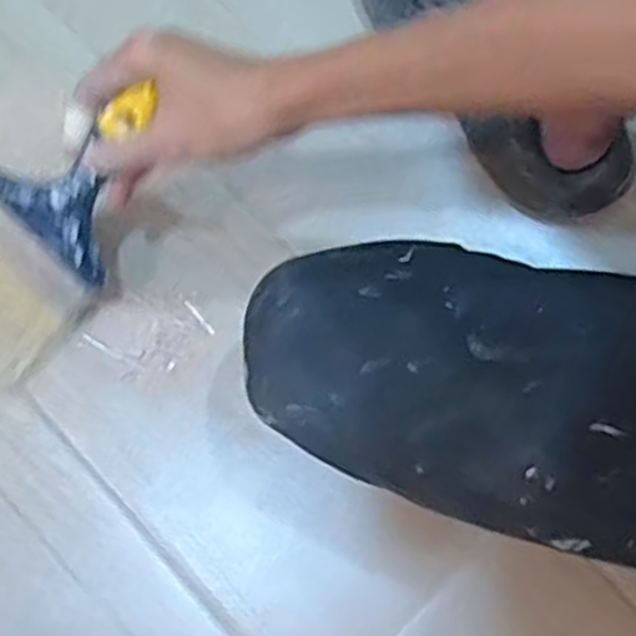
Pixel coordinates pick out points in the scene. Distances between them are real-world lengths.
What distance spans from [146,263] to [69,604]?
23.4 cm

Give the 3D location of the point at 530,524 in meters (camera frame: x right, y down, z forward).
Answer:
(0.110, 0.107, 0.452)

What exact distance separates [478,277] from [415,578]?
0.219m

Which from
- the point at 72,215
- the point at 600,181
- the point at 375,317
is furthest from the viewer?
the point at 600,181

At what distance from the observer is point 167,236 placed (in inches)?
24.42

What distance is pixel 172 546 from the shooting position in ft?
1.893

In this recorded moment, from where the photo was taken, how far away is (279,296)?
484 millimetres

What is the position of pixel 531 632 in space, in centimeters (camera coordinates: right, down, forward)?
(13.9, 20.5, 57.0)

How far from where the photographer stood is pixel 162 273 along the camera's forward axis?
614mm

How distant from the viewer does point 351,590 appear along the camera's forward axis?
0.572 m

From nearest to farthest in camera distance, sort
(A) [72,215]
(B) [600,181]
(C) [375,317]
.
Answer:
1. (C) [375,317]
2. (A) [72,215]
3. (B) [600,181]

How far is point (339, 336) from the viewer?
0.461 metres

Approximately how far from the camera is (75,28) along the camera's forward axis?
0.661 m

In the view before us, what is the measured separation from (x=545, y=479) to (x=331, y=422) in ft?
0.371

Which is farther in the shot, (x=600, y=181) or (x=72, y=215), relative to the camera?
(x=600, y=181)

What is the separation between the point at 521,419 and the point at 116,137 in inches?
10.66

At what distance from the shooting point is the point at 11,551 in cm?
57.2

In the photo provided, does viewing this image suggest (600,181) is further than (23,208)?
Yes

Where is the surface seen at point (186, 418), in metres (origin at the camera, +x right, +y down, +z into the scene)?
(-0.090, 0.068, 0.591)

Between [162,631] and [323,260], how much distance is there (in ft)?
0.870

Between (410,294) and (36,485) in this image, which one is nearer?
(410,294)

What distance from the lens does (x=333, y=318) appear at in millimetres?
465

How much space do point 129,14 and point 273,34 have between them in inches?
4.47
